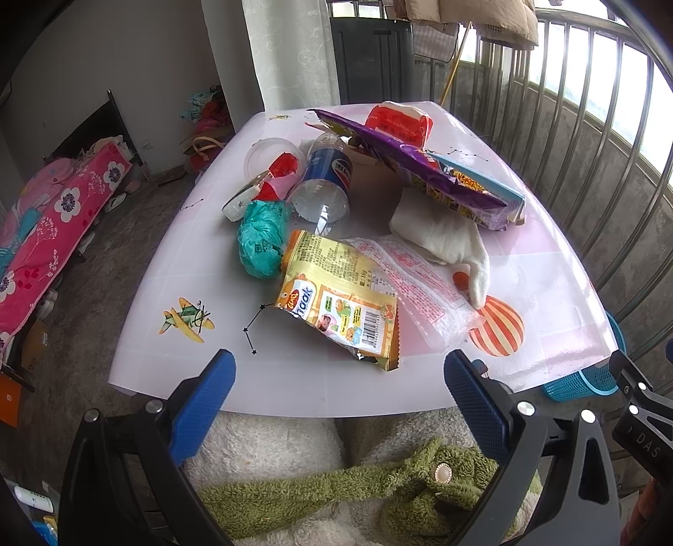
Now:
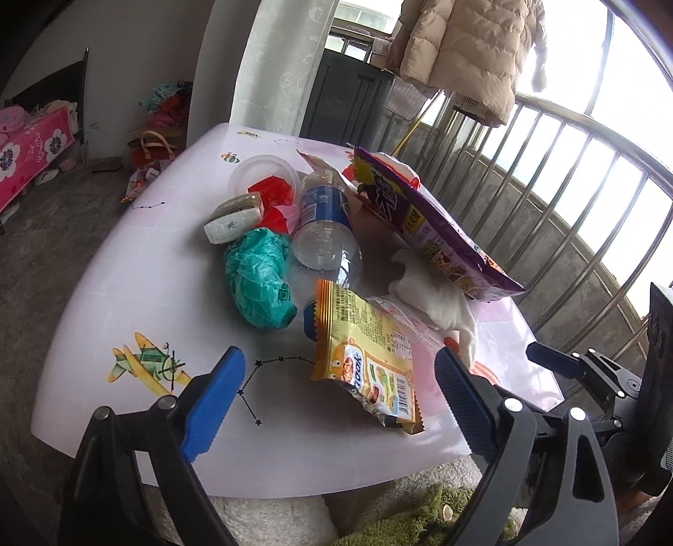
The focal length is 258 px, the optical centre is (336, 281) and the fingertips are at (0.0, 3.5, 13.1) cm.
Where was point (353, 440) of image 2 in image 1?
[328, 371]
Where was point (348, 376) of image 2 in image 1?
[291, 305]
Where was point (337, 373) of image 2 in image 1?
[283, 302]
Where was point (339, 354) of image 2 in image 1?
[288, 287]
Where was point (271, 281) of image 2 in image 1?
[250, 240]
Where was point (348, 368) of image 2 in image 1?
[293, 298]
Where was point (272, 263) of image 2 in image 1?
[268, 225]
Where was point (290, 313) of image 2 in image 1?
[275, 261]
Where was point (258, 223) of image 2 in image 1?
[254, 197]
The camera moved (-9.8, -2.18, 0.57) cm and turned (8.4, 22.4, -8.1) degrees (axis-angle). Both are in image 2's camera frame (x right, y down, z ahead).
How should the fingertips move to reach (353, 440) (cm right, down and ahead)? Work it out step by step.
In image 1: (328, 371)
Lens distortion: large, but it mostly cancels out here
With the camera's turn undone = (328, 371) rotated by (-8.4, -22.4, 8.1) degrees = (197, 419)
Shift in x = 197 - 353 = -156 px
Pixels from centre = 197 - 336 = -139 px
Depth = (focal length * move right - pixels from centre * move ahead) / shift = (258 * (-9.8) - (-139) * 0.57) / (-156) = (-2528.4 - (-79.23)) / (-156) = -2449.17 / (-156) = 15.7 cm
Right of the camera ~ 1.3 cm
Down from the camera ~ 11.2 cm
From the fingertips = (right, down, depth) - fingertips = (1.3, 11.2, 15.7) - (0.0, 3.5, 13.1) = (1.3, 7.7, 2.6) cm
Between the fingers? no
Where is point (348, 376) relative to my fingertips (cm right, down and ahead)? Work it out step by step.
In image 1: (291, 305)
Lens distortion: small
With the camera's turn undone = (291, 305) rotated by (-8.4, -22.4, 8.1) degrees = (163, 336)
Shift in x = 163 - 348 = -185 px
Pixels from centre = 163 - 336 = -173 px
Depth = (focal length * move right - pixels from centre * move ahead) / shift = (258 * (-9.8) - (-173) * 0.57) / (-185) = (-2528.4 - (-98.61)) / (-185) = -2429.79 / (-185) = 13.1 cm
Right of the camera ~ 0.6 cm
Down from the camera ~ 5.1 cm
From the fingertips = (right, down, depth) - fingertips = (0.6, 5.1, 13.1) - (0.0, 3.5, 13.1) = (0.6, 1.6, 0.0) cm
Between the fingers? maybe
